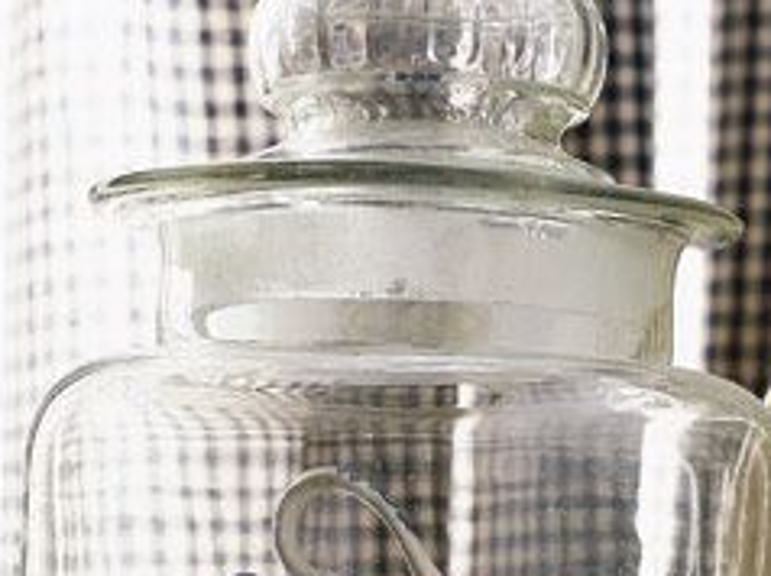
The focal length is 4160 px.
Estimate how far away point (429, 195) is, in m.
0.933
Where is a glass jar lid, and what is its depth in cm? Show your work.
Position in the image: (425, 95)
Edge pixels: (102, 186), (736, 218)
Size in pixels = √((736 − 102)² + (218 − 186)²) = 635 px
Actual size ≈ 14.6 cm
Distance from the camera = focal length × actual size ÷ size in pixels = 4160 × 14.6 ÷ 635 = 95.6 cm
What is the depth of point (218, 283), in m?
0.959
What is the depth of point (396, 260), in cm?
94.0
